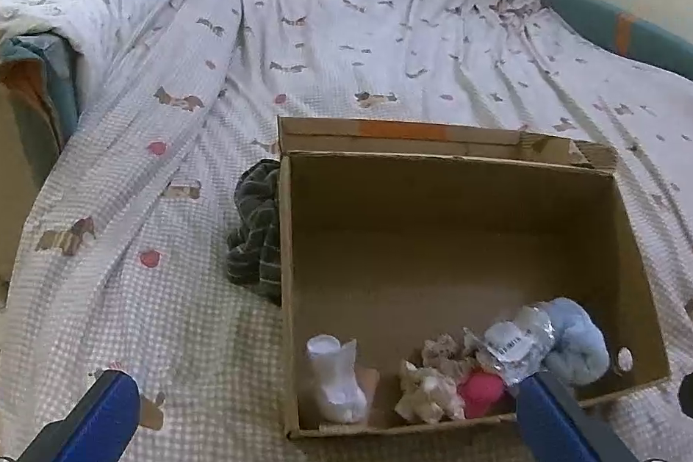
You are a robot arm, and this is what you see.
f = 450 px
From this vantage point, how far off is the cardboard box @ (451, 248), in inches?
15.9 inches
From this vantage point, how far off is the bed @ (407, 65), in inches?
36.1 inches
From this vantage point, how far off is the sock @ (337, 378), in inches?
11.3 inches
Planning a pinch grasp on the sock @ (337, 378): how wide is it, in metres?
0.030 metres
